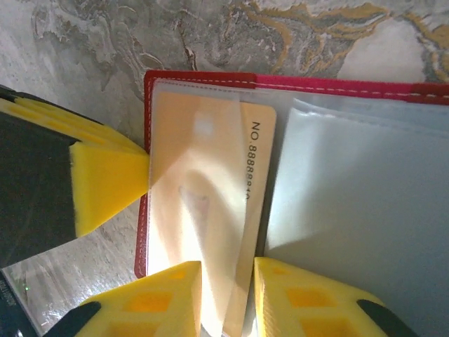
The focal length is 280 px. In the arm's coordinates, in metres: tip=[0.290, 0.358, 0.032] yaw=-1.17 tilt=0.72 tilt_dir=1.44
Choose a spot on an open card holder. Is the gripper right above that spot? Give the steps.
Open card holder: at (337, 83)
Where the gripper would land: (237, 266)
Gap right in the image: about 0.031 m
Gap up in the image: about 0.061 m
Image right, in the arm's axes = (cos(yaw), sin(yaw)) = (cos(-1.17), sin(-1.17)) = (0.390, -0.921)
Image up, in the arm's axes = (-sin(yaw), cos(yaw)) = (0.921, 0.390)
Move = gap right * image right + gap up * image up = 0.031 * (0.390, -0.921) + 0.061 * (0.921, 0.390) = (0.068, -0.005) m
Goal = tip + move = (0.290, 0.358) + (0.068, -0.005) = (0.358, 0.353) m
Distance to move = sqrt(0.068^2 + (-0.005)^2) = 0.068 m
Lined up (within 0.02 m)? 0.068 >= 0.02, so no
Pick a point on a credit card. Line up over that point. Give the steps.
Credit card: at (204, 203)
Where the gripper would land: (237, 266)
Gap right in the image: about -0.014 m
Gap up in the image: about 0.021 m
Image right, in the arm's axes = (cos(yaw), sin(yaw)) = (cos(-1.17), sin(-1.17)) = (0.390, -0.921)
Image up, in the arm's axes = (-sin(yaw), cos(yaw)) = (0.921, 0.390)
Move = gap right * image right + gap up * image up = -0.014 * (0.390, -0.921) + 0.021 * (0.921, 0.390) = (0.014, 0.021) m
Goal = tip + move = (0.290, 0.358) + (0.014, 0.021) = (0.304, 0.379) m
Distance to move = sqrt(0.014^2 + 0.021^2) = 0.025 m
Lined up before moving (within 0.02 m)? 0.025 >= 0.02, so no
